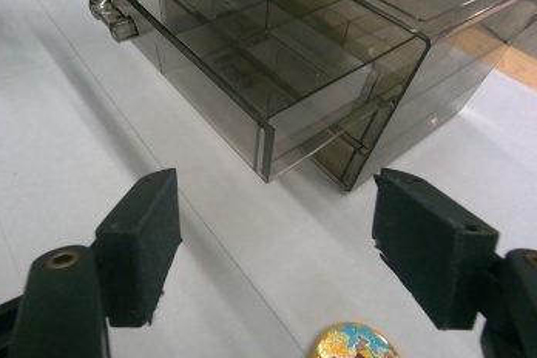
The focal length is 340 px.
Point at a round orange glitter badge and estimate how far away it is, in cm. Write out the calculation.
Position in the image: (349, 340)
Edge pixels: (318, 340), (386, 340)
Apparent size = 386 - 318 = 68 px
Actual size ≈ 3.2 cm
Depth = focal length * actual size / apparent size = 340 * 3.2 / 68 = 16.0 cm
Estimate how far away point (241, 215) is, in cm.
19.3
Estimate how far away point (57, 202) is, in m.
0.19
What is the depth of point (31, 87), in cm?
25.0
